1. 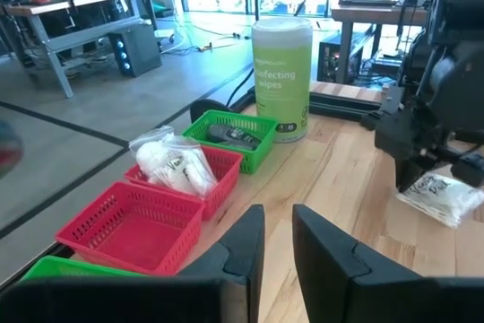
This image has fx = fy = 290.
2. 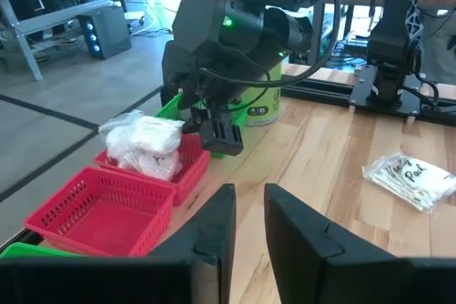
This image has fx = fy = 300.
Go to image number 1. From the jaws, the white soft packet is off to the left as seen in the photo.
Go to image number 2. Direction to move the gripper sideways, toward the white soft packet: right.
